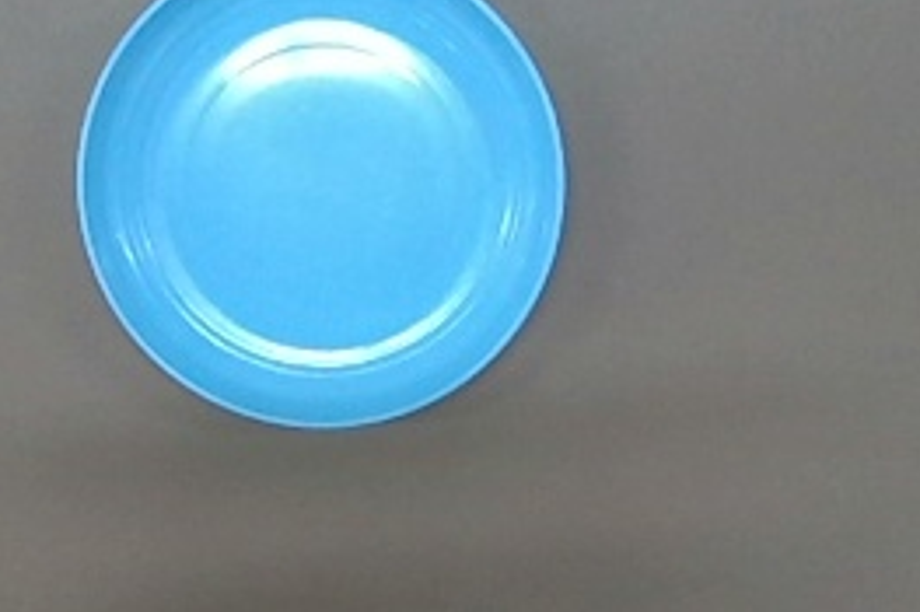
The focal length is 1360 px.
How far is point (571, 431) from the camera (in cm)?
58.9
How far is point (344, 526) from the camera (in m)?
0.600
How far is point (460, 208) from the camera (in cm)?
56.6
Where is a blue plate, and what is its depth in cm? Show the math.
Location: (320, 162)
Edge pixels: (78, 183), (561, 183)
Size in pixels = 561 - 78 = 483 px
True size ≈ 19.7 cm
Distance from the camera = focal length · true size / size in pixels = 1360 · 19.7 / 483 = 55.5 cm
